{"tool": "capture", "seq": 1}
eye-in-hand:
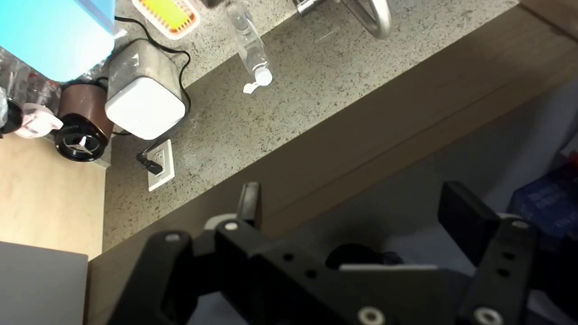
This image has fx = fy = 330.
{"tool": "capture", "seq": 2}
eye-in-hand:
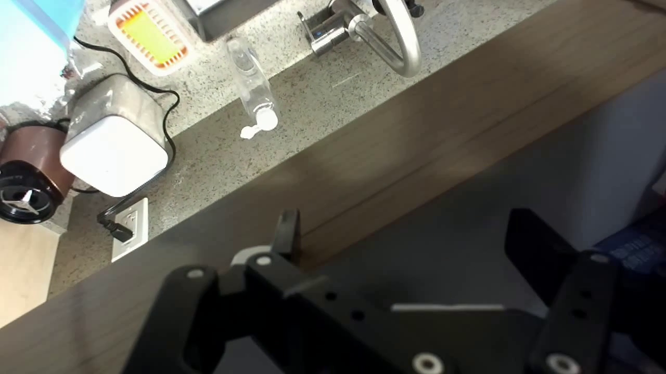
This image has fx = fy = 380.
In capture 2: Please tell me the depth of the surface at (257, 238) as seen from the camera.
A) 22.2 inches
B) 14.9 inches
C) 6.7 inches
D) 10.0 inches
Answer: C
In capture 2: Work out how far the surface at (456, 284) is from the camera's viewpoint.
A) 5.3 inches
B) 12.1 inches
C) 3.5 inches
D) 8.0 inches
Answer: D
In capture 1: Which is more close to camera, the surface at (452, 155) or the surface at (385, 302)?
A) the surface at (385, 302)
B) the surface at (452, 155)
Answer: A
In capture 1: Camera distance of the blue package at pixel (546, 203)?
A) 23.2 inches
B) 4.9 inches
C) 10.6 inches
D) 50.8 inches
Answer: C
